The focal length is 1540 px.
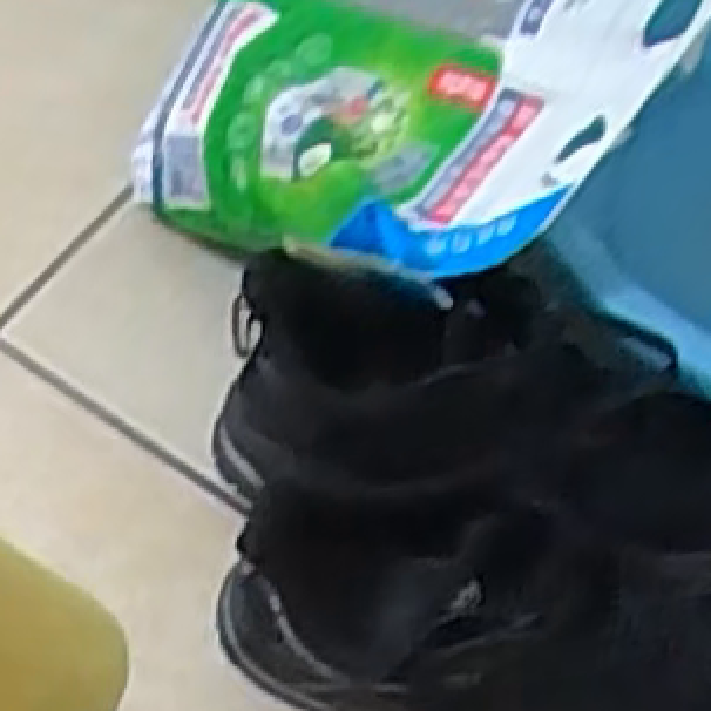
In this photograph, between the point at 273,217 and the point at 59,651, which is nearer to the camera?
the point at 59,651

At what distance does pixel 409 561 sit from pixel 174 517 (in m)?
0.120

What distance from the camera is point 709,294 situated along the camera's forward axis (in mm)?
757

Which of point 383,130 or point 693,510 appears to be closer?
point 693,510

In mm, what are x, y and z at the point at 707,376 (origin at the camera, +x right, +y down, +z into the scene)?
(139, 9, 623)

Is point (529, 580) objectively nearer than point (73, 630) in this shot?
No

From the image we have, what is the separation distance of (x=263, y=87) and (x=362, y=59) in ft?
0.156

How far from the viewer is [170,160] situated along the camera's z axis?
0.795m

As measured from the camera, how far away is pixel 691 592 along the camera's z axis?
64.7 centimetres

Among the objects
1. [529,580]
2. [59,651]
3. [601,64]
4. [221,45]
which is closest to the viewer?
[59,651]

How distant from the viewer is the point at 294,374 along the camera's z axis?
67.2cm

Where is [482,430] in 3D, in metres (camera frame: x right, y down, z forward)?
(0.052, 0.031, 0.635)

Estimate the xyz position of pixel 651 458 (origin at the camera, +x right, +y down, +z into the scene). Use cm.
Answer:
(12.0, 4.2, 63.4)

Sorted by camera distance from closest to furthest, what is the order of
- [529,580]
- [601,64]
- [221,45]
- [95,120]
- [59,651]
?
[59,651] → [529,580] → [601,64] → [221,45] → [95,120]

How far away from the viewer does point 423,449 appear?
64.0 cm

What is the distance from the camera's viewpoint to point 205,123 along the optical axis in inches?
30.62

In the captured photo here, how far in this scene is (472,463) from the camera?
25.10 inches

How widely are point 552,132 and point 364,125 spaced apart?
92 millimetres

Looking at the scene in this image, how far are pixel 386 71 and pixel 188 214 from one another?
0.133 m

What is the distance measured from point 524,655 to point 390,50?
291mm

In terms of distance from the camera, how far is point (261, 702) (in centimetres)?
66.9

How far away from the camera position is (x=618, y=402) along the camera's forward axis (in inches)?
24.70

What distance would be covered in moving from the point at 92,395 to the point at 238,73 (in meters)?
0.173
